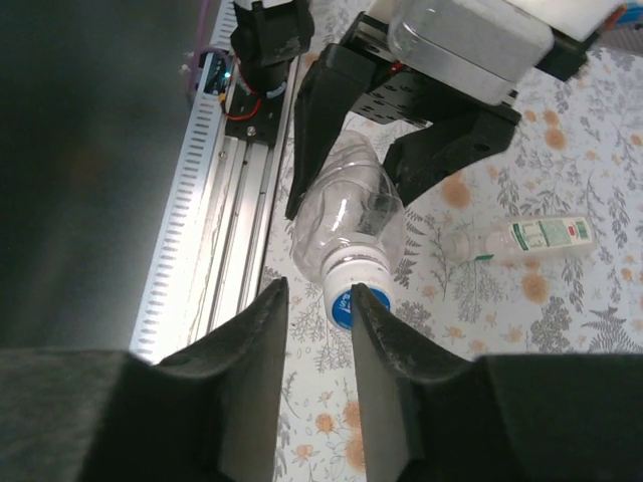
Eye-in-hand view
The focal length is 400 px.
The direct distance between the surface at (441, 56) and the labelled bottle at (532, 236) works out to 463 millimeters.
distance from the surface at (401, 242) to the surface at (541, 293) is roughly 452 millimeters
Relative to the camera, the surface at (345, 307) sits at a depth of 160 millimeters.
